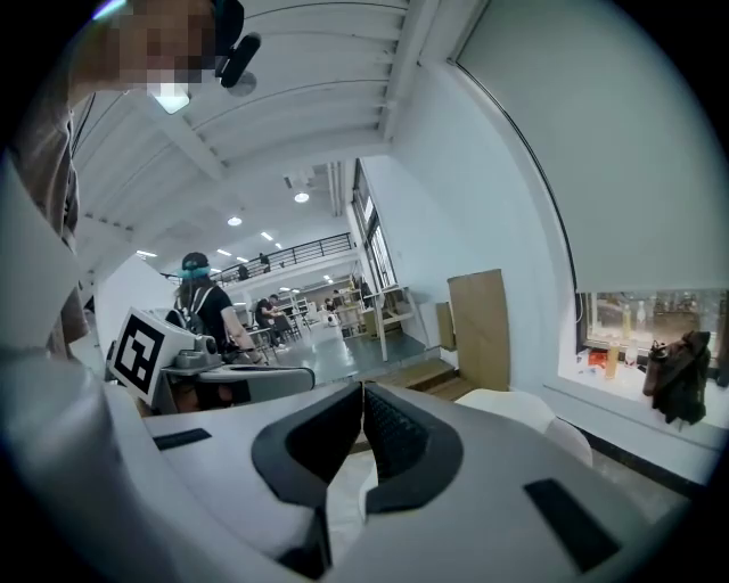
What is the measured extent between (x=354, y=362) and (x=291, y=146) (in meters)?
2.665

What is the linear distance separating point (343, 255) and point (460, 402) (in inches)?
203.42

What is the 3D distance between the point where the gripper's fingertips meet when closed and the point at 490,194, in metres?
1.248

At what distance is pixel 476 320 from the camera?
1211mm

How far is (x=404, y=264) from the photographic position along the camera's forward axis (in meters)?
2.475

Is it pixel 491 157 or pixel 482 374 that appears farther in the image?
pixel 482 374

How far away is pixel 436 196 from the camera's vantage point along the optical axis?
1.324m

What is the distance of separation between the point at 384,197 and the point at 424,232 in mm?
1216

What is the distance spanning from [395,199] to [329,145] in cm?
108.1

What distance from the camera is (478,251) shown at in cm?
106.3

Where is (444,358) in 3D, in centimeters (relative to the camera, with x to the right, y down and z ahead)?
(86.0, 65.6, 170.0)

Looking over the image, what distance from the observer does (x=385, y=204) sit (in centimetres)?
250.5

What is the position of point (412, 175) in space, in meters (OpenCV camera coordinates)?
(0.502, -1.283, 1.547)

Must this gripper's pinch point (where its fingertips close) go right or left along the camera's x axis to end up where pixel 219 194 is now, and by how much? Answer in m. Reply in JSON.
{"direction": "left", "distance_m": 1.720}

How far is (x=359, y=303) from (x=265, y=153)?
2761mm

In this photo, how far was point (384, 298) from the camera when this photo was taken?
9.450 ft

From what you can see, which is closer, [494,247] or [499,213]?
[499,213]

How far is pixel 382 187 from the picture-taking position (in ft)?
7.942

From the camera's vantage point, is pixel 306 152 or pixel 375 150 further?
pixel 375 150

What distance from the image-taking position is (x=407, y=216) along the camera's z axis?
198.0 centimetres

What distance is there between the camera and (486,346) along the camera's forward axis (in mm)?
1127

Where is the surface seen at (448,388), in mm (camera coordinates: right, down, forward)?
(739, 814, 1334)

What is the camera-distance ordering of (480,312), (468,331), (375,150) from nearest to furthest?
(480,312), (468,331), (375,150)

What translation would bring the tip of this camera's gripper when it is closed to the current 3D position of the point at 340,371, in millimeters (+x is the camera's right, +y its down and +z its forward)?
(-281, 795, 1747)

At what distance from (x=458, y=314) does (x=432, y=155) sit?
1430 mm

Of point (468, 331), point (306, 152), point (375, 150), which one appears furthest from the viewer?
point (375, 150)

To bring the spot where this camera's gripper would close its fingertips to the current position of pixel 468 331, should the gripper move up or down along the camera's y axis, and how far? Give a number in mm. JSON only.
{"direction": "down", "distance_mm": 243}
